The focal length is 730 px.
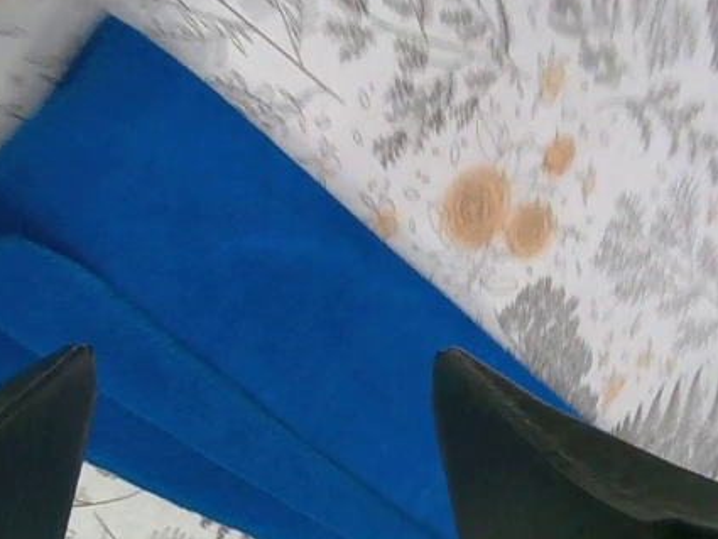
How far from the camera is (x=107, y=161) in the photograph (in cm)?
24.1

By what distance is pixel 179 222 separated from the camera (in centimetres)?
26.3

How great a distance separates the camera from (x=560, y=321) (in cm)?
41.1

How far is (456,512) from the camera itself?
13.4 cm

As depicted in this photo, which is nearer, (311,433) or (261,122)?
(261,122)

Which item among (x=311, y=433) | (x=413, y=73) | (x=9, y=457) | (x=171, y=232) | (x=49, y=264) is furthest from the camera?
(x=311, y=433)

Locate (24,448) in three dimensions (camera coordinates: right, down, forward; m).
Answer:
(-0.049, 0.026, 0.102)

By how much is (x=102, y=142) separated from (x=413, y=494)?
241mm

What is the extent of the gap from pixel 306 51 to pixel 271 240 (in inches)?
2.91

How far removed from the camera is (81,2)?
0.738ft

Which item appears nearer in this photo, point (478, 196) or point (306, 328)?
point (306, 328)

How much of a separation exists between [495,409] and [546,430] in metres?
0.011

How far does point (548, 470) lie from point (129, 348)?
0.669ft

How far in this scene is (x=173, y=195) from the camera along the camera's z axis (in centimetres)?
25.8

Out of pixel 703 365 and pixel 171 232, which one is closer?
pixel 171 232

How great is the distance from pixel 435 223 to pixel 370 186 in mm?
42

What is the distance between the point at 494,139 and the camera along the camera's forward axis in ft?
1.124

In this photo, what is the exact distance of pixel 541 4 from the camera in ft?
1.096

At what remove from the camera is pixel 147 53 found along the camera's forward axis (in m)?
0.235

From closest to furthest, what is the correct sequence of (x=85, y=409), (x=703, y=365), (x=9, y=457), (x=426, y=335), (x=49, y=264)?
(x=9, y=457), (x=85, y=409), (x=49, y=264), (x=426, y=335), (x=703, y=365)

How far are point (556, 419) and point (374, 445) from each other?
0.847 ft

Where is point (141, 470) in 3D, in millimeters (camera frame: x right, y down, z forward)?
(-89, 82, 287)

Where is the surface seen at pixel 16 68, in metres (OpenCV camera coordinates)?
(-0.109, -0.064, 0.219)
